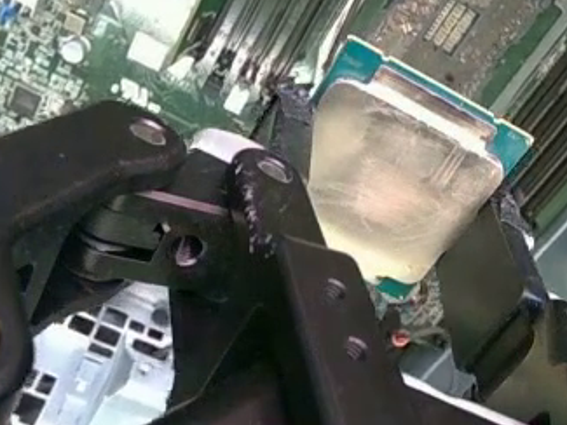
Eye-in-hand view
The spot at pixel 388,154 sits 141 mm from the camera.
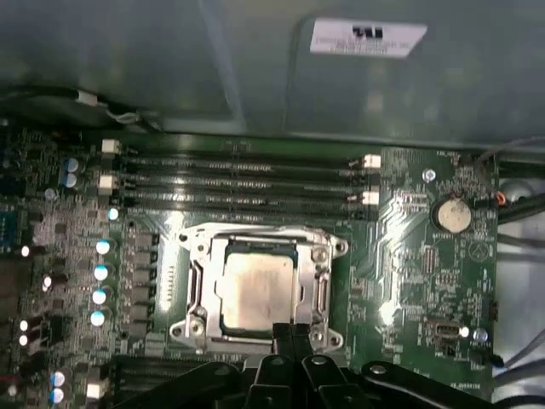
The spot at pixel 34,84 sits 147 mm from the camera.
